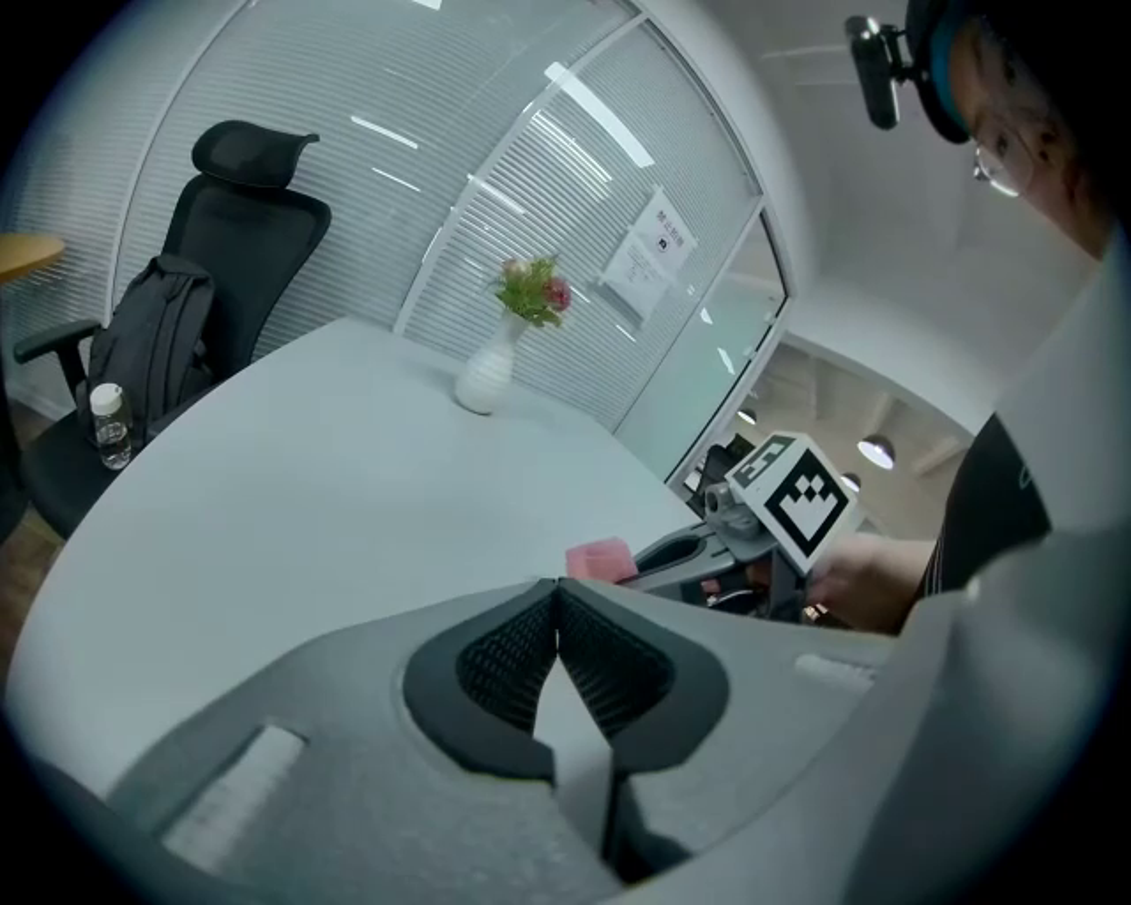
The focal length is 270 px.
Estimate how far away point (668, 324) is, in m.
1.23
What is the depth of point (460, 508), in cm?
25.8
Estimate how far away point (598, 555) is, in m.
0.20
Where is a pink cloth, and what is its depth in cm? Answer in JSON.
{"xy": [601, 562], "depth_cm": 20.0}
